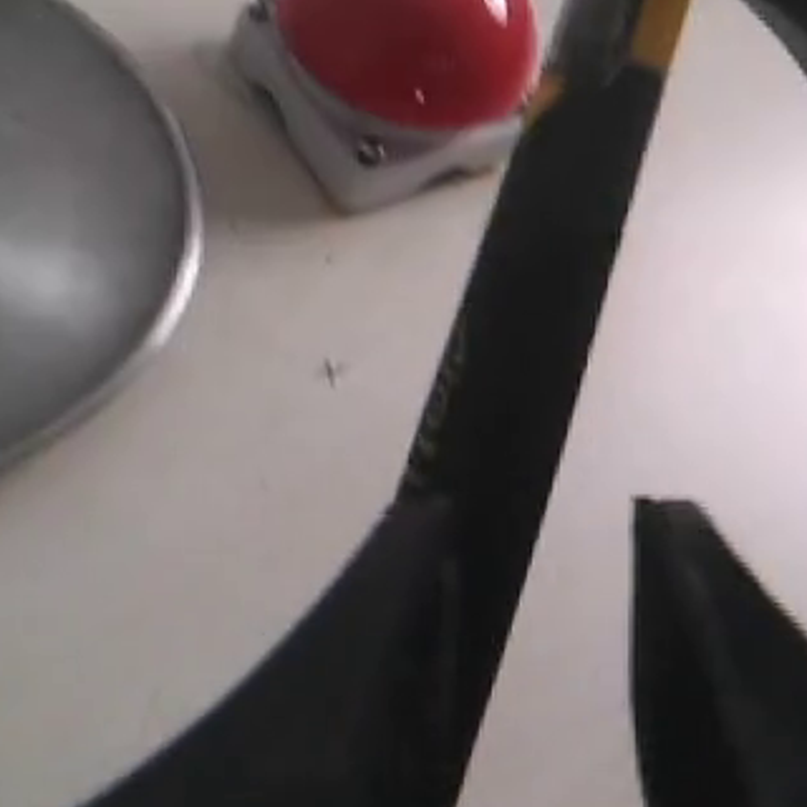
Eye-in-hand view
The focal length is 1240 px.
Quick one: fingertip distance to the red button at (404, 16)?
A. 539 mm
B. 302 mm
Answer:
B. 302 mm
